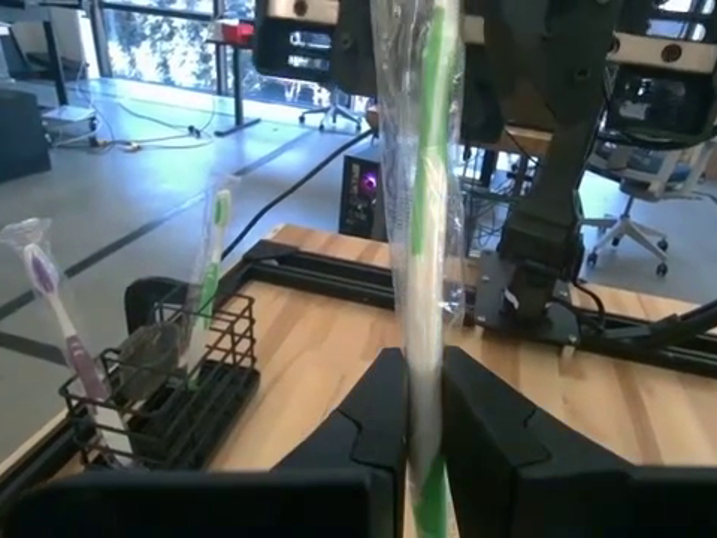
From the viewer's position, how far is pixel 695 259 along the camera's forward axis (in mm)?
2700

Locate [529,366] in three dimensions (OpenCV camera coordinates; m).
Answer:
(0.193, 0.110, 0.536)

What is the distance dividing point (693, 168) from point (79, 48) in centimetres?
492.4

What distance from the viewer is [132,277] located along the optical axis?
87.37 inches

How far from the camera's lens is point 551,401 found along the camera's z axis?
48.9 centimetres

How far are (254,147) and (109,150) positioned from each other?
1.085m

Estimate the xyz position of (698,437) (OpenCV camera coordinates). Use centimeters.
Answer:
(33.5, 16.6, 45.6)

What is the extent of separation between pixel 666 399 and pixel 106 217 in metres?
2.854

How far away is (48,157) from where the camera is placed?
3.223 m

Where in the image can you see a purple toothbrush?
[56,305]

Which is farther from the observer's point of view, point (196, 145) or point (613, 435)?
point (196, 145)

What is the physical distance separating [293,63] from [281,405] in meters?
0.334

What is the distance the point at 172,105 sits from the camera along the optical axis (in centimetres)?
470.4

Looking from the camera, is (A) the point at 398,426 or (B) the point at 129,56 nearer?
(A) the point at 398,426

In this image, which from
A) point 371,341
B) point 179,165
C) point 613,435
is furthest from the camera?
point 179,165

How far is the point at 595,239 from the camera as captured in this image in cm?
282.2

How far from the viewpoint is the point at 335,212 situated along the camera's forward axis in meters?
2.937

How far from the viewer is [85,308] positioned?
198.8cm

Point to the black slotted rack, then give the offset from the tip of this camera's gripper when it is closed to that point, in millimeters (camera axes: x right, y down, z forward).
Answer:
[168, 380], offset (-183, 79, 325)
